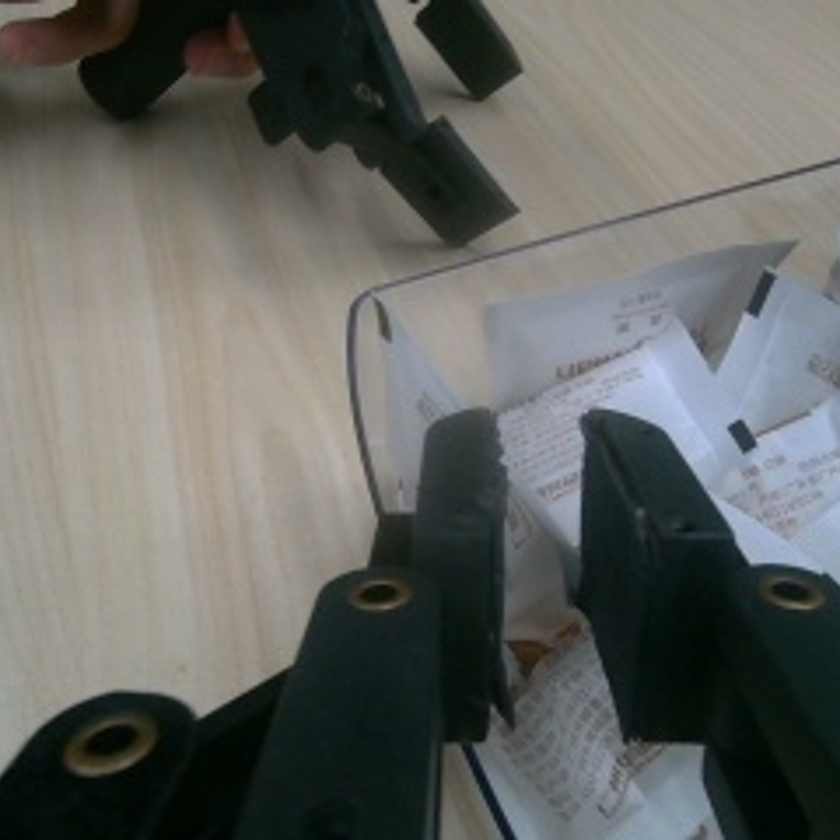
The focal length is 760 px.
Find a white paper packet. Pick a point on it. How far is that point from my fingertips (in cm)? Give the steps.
Where the fingertips would meet: at (527, 478), depth ≈ 11.2 cm
White paper packet: at (558, 330), depth ≈ 15.4 cm
Forward = object depth - fingertip depth = 15.4 - 11.2 = 4.2 cm
Right of the fingertips ≈ 1.0 cm
Down from the fingertips ≈ -2.7 cm
Total distance = √(forward² + right² + down²) = √(4.2² + 1.0² + (-2.7)²) = 5.1 cm
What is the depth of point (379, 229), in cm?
23.9
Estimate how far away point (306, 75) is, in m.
0.19
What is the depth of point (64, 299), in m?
0.20
